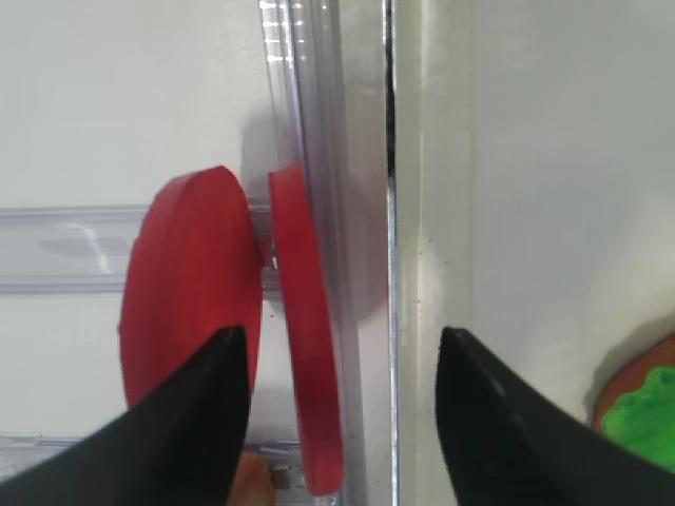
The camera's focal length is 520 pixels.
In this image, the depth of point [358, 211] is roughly 17.3 centimetres.
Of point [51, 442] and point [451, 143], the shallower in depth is point [451, 143].
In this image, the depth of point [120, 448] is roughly 7.1 centimetres.
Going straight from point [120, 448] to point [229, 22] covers 11.9 centimetres.
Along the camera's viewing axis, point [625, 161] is 15.7 centimetres out.
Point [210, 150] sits 16.8 centimetres from the camera.
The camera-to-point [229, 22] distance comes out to 15.0 centimetres.
